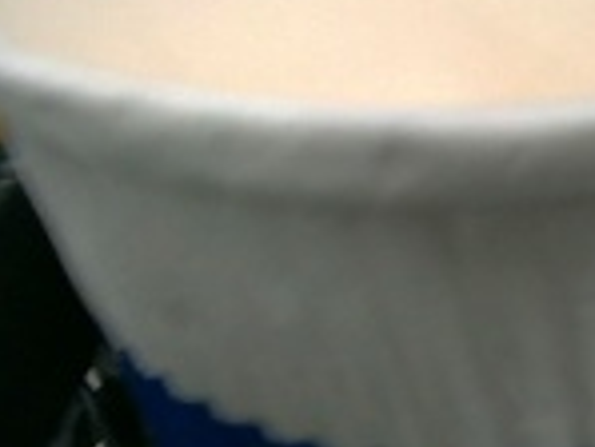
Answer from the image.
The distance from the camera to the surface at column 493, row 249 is 46 mm.
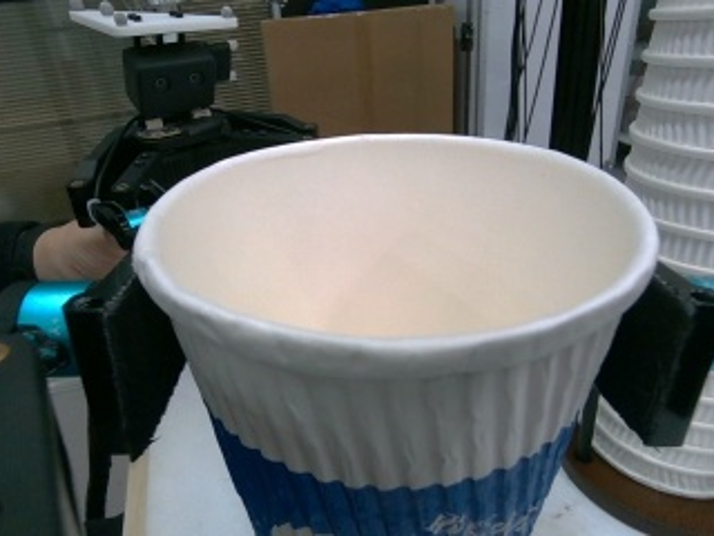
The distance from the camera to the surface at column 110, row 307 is 71 mm.
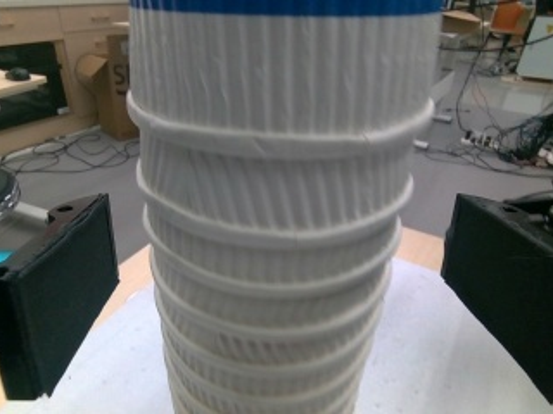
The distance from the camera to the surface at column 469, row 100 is 3584 mm.
